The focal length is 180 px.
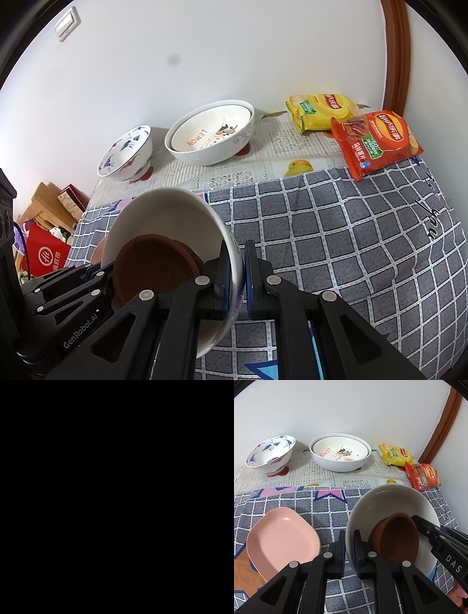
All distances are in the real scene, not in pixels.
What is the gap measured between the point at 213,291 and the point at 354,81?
557 millimetres

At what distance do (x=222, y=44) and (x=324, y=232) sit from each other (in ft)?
1.39

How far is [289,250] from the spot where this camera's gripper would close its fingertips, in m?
0.12

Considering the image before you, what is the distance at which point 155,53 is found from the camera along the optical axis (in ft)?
0.94

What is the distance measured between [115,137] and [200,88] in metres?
0.31

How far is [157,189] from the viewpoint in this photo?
12.3 centimetres

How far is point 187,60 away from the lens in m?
0.31

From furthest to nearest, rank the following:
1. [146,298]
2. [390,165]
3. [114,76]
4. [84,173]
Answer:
[84,173], [114,76], [390,165], [146,298]

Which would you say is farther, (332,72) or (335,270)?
(332,72)

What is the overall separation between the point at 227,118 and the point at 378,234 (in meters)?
0.39

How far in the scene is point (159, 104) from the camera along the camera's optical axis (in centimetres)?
39.3

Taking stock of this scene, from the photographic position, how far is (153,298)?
0.06m

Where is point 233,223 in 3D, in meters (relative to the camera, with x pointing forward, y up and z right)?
(0.268, -0.036, -0.006)

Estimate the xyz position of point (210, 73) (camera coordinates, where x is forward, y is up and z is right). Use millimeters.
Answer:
(346, 296, -62)

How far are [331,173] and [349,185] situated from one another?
1.40 inches

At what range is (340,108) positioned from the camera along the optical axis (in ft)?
1.01

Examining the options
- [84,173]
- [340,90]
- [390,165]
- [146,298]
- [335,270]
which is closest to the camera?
[146,298]

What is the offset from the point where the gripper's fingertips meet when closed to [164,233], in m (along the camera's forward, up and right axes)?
(0.014, 0.007, -0.063)

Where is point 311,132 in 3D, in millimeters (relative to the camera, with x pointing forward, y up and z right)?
(345, 142, 158)

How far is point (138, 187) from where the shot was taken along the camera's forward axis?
1.287ft

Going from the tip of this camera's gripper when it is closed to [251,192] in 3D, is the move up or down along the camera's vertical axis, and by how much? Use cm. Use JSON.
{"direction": "up", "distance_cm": 4.7}

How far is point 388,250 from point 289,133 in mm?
295

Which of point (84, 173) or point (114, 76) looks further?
point (84, 173)

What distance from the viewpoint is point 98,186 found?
18.42 inches

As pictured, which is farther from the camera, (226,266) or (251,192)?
(251,192)

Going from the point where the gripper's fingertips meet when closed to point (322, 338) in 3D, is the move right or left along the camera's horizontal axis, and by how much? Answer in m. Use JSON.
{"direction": "right", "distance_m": 0.033}

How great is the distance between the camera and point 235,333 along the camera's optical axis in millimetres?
174
